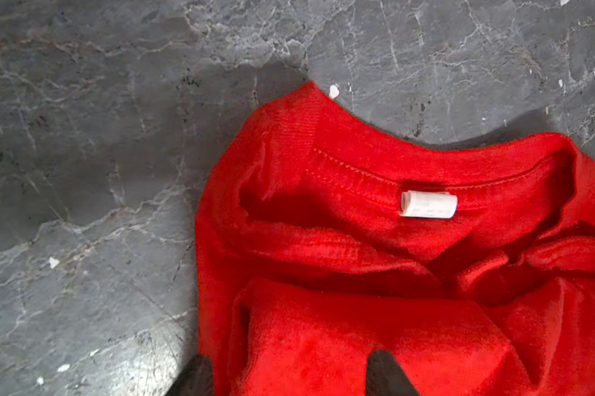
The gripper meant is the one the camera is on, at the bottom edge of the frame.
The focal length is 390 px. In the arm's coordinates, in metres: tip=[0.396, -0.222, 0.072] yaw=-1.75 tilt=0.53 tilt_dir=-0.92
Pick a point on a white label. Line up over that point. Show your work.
White label: pixel (421, 204)
Spot straight below the gripper: (246, 317)
Gap right in the picture ≈ 0.080 m
Gap up in the picture ≈ 0.026 m
Picture right, in the arm's axes = (cos(yaw), sin(yaw)) = (cos(-1.75), sin(-1.75)) = (-0.178, -0.984)
Picture up, in the arm's axes = (-sin(yaw), cos(yaw)) = (0.984, -0.178)
Move = gap right · picture right + gap up · picture up = 0.080 · (-0.178, -0.984) + 0.026 · (0.984, -0.178) = (0.011, -0.083) m
New position = tip + move = (0.396, -0.222) + (0.011, -0.083) = (0.407, -0.305) m
Distance to move = √(0.011² + (-0.083)²) = 0.084 m
Already lined up (within 0.02 m)? 0.084 ≥ 0.02, so no
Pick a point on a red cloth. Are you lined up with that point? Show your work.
Red cloth: pixel (367, 272)
Spot straight below the gripper: (246, 317)
Gap right in the picture ≈ 0.054 m
Gap up in the picture ≈ 0.002 m
Picture right, in the arm's axes = (cos(yaw), sin(yaw)) = (cos(-1.75), sin(-1.75)) = (-0.178, -0.984)
Picture up, in the arm's axes = (-sin(yaw), cos(yaw)) = (0.984, -0.178)
Move = gap right · picture right + gap up · picture up = 0.054 · (-0.178, -0.984) + 0.002 · (0.984, -0.178) = (-0.008, -0.053) m
New position = tip + move = (0.396, -0.222) + (-0.008, -0.053) = (0.388, -0.275) m
Distance to move = √((-0.008)² + (-0.053)²) = 0.054 m
Lined up (within 0.02 m)? 0.054 ≥ 0.02, so no
